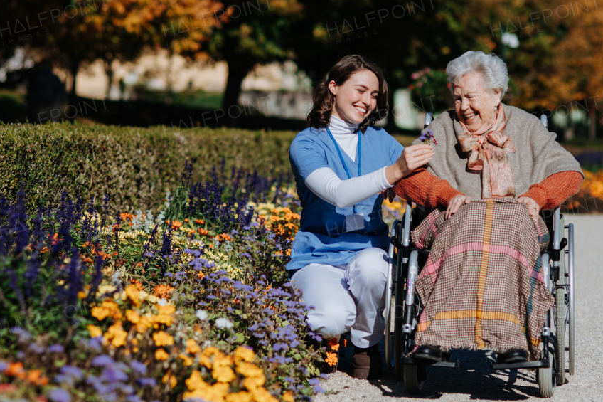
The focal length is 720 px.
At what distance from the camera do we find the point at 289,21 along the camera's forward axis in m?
18.3

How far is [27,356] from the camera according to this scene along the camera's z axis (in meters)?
2.49

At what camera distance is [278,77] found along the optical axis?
40759 mm

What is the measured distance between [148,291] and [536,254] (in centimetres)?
203

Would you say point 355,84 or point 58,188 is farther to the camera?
point 58,188

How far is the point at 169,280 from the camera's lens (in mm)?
3958

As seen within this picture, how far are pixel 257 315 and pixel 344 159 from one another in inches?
39.9

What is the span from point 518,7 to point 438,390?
23269mm

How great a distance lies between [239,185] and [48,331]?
4.15m

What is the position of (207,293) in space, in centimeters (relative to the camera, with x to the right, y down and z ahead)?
(-49, 49, 384)

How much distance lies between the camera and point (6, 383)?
236 cm

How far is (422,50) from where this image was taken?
2131 cm

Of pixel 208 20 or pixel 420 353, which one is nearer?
pixel 420 353

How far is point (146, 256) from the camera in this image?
4.09 metres

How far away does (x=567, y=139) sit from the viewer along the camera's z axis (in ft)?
106

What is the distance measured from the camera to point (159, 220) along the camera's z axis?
5.15 meters

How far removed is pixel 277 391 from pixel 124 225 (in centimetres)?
224

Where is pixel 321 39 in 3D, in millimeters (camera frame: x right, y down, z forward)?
(524, -4159, 18423)

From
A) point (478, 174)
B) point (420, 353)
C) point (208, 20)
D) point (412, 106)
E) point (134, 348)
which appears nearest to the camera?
point (134, 348)

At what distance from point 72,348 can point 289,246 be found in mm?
2233

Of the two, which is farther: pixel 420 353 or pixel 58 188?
pixel 58 188

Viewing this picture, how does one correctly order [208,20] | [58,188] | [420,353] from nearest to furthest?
[420,353] → [58,188] → [208,20]

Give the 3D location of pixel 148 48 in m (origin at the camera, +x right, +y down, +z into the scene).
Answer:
(-4.56, -4.56, 21.48)
